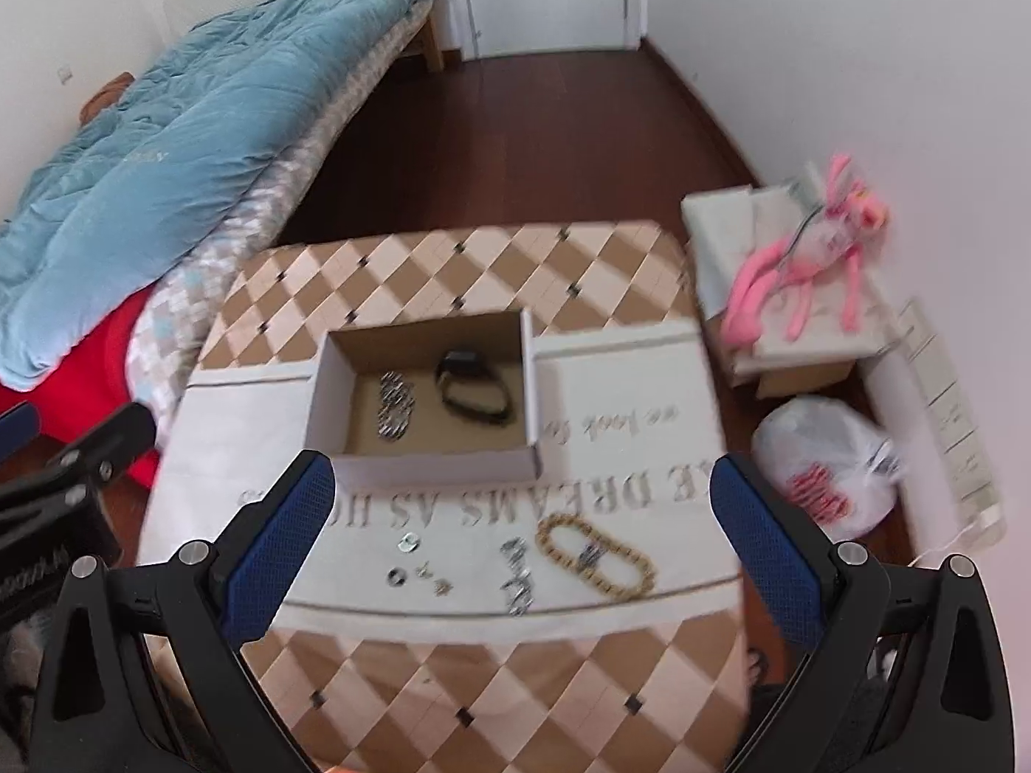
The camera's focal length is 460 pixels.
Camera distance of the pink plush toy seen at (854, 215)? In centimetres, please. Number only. 61.8
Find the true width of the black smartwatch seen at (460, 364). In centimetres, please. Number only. 5.4
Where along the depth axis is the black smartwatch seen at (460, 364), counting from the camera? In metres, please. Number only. 0.397
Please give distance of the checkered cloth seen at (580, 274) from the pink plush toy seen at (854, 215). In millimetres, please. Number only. 552
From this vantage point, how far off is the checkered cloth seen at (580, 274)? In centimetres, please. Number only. 48.1
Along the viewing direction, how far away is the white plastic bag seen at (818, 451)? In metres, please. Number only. 0.608
